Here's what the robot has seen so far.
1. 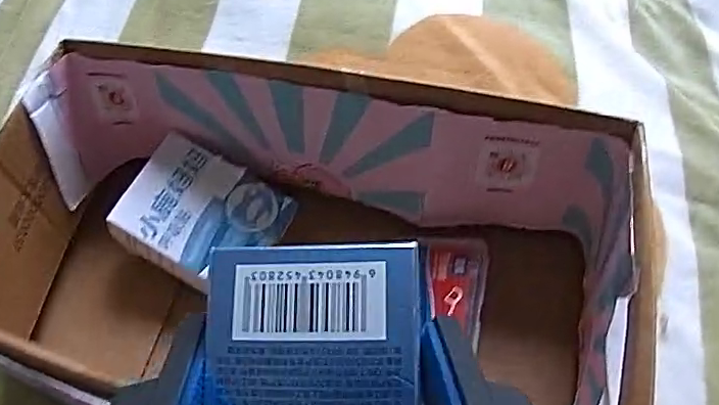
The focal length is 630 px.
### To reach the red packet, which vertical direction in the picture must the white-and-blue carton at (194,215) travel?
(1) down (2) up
1

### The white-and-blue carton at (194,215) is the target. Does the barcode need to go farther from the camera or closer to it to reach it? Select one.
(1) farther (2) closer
1

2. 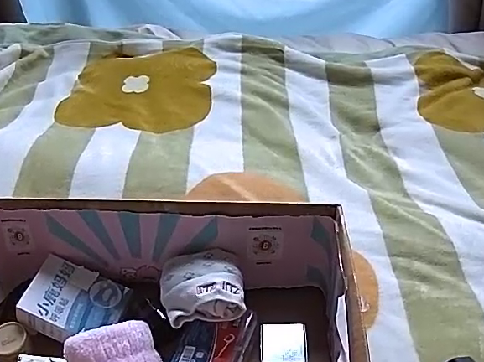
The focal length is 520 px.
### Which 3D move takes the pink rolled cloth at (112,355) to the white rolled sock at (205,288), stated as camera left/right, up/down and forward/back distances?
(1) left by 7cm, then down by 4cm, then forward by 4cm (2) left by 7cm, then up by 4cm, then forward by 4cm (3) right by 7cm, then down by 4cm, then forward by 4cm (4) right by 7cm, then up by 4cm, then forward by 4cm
4

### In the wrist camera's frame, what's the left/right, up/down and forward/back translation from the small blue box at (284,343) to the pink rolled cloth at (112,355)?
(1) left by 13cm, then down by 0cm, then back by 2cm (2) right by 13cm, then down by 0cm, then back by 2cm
1

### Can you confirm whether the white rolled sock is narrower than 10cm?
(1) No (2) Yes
2

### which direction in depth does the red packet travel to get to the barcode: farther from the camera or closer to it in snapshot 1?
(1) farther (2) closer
2

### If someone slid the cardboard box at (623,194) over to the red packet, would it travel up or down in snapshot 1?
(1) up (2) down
2

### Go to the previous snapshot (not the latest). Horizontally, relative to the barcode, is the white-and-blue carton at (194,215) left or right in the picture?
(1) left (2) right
1

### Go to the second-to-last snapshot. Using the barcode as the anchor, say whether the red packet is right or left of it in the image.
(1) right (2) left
1

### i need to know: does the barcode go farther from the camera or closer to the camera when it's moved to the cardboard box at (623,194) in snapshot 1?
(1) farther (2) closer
1

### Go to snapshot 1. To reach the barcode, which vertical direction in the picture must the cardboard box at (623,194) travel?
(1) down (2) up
1

